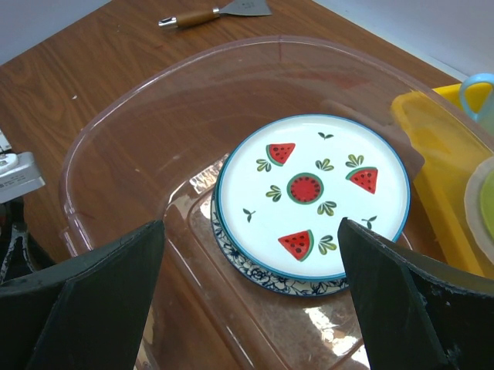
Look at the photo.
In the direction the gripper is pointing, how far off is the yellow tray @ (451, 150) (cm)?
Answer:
The yellow tray is 12.7 cm ahead.
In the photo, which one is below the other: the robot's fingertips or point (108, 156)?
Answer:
The robot's fingertips appear below point (108, 156) in the photo.
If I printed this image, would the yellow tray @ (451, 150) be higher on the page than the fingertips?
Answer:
Yes.
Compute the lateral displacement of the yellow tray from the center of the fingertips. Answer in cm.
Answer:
Roughly 18.8 cm right for the yellow tray.
